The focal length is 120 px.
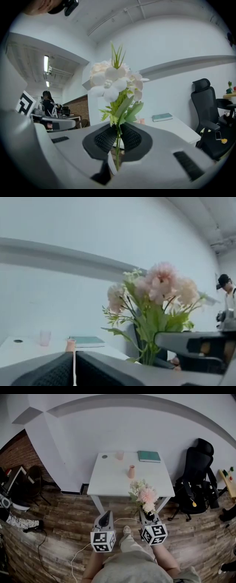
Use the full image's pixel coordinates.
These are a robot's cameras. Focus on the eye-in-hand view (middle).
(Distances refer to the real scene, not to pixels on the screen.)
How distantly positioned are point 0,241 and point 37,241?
300mm

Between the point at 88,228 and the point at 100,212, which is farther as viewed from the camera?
the point at 100,212

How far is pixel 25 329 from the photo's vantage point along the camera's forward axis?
2.217 ft

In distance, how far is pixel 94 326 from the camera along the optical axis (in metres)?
1.033

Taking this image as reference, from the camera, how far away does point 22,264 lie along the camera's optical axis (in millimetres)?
691

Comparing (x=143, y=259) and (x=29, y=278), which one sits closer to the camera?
(x=29, y=278)

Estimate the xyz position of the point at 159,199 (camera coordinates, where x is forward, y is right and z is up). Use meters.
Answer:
(1.838, 0.833, 1.554)

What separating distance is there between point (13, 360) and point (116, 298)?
575 mm

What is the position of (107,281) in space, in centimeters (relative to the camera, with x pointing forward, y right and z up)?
(115.1, -10.2, 10.2)

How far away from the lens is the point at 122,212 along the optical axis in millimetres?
1182

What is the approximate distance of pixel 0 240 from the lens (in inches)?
20.20

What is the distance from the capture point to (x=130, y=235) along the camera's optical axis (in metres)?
1.198

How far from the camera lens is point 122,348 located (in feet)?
3.975

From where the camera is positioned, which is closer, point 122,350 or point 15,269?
point 15,269

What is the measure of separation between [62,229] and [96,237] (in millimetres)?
297

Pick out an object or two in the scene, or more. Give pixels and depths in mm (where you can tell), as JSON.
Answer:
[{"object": "flowers", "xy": [153, 294], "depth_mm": 205}, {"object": "person", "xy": [224, 296]}]

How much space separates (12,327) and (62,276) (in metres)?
0.588

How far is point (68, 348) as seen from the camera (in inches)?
19.69
